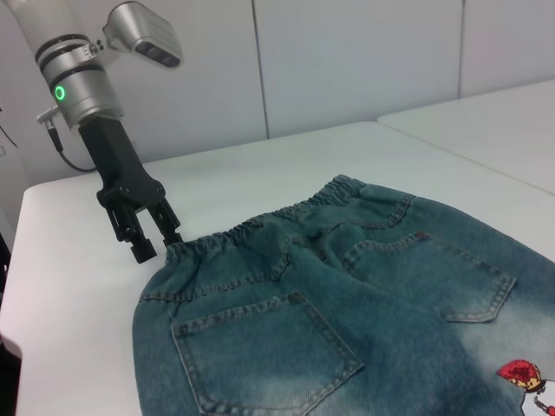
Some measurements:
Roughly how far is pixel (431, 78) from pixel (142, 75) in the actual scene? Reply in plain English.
The distance separating pixel (431, 78) and pixel (142, 75) is roughly 52.8 cm.
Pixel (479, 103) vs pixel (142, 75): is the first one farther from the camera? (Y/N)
Y
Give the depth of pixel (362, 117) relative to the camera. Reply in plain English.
In this image, the depth of pixel (362, 117) is roughly 98.3 cm.
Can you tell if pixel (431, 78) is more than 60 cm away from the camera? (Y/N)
Y
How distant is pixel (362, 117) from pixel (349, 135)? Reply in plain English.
Measured point to point, pixel (349, 135) and pixel (362, 117) are 9.7 cm apart.
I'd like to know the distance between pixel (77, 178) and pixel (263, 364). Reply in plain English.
Pixel (263, 364) lies at a distance from pixel (77, 178) of about 56.6 cm.
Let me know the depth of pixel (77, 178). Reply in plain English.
Pixel (77, 178) lies at roughly 85.6 cm from the camera.
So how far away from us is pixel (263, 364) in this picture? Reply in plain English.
The z-distance from the camera to pixel (263, 364) is 42.2 cm.
